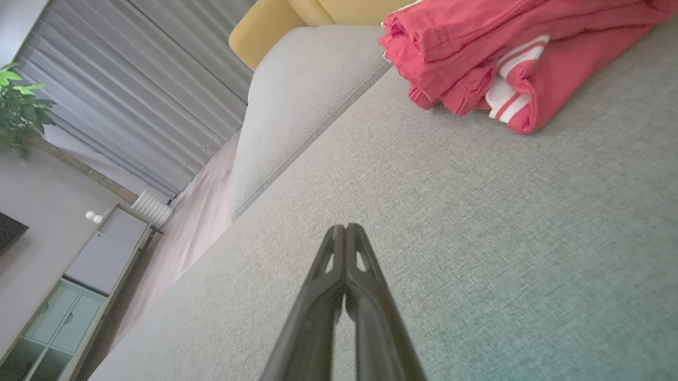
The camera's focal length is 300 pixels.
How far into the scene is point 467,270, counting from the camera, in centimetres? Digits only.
15.1
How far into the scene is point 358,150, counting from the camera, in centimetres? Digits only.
30.0
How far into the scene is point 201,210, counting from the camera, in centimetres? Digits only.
237.5
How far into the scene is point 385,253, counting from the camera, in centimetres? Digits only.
19.2
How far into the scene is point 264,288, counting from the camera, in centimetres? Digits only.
25.9
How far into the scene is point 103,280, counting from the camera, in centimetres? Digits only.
209.2
